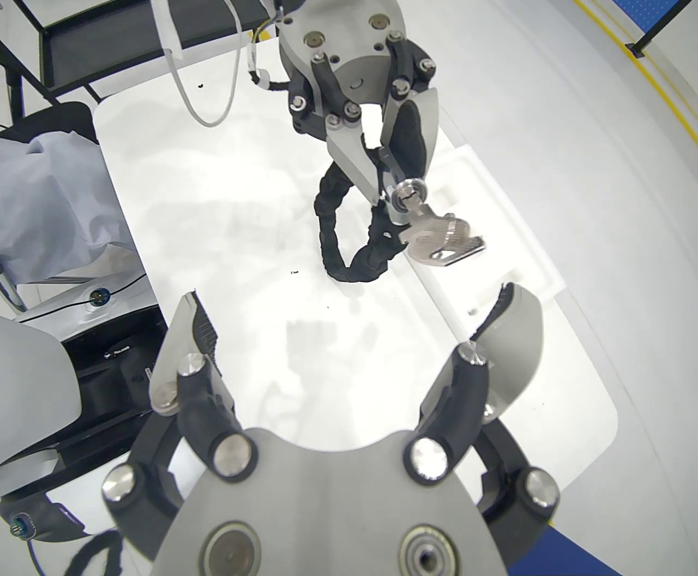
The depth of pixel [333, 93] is fourteen centimetres.
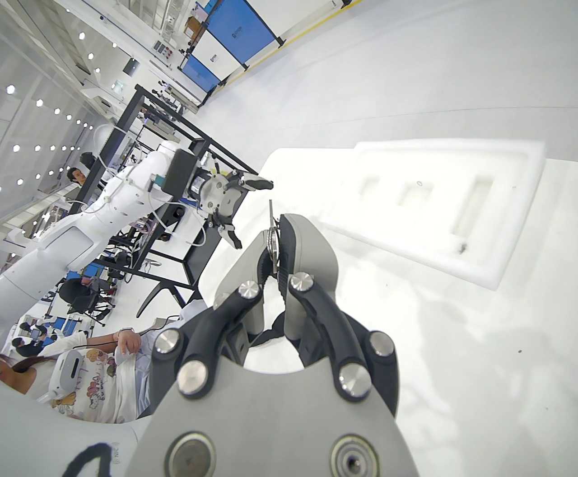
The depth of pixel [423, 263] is thirty-three centimetres.
